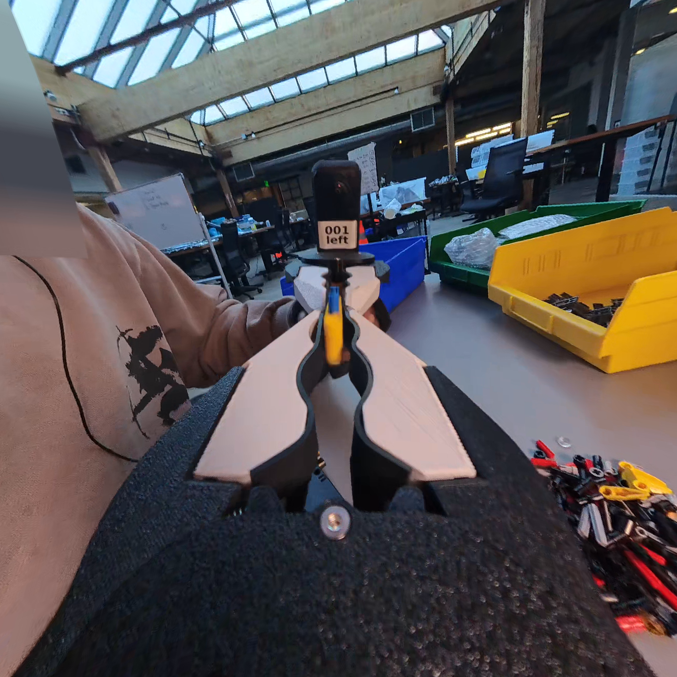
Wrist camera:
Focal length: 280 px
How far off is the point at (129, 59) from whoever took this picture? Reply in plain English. Approximately 4.644 m.
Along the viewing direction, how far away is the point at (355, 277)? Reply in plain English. Approximately 0.216 m.
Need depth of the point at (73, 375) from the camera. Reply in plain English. I'd say 0.211 m.
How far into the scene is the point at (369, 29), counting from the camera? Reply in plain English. 3.990 m, roughly.
